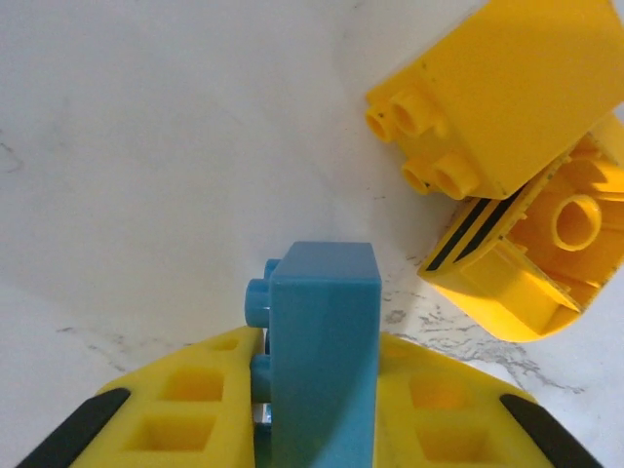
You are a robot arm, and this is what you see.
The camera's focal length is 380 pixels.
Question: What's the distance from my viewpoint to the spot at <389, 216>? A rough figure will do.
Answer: 10 cm

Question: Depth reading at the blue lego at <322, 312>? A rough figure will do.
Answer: 7 cm

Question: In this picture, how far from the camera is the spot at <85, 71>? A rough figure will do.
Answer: 9 cm

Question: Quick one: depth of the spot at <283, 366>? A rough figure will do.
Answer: 7 cm

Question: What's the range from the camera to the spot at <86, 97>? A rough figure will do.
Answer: 9 cm

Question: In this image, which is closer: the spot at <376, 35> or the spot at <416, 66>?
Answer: the spot at <416, 66>

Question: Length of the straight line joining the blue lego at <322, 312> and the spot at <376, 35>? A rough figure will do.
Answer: 7 cm

